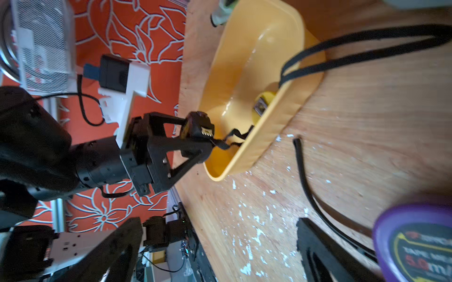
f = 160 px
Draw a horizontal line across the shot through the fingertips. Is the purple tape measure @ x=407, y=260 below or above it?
Below
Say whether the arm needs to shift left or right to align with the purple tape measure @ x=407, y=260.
Right
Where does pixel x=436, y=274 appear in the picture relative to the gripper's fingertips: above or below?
Below
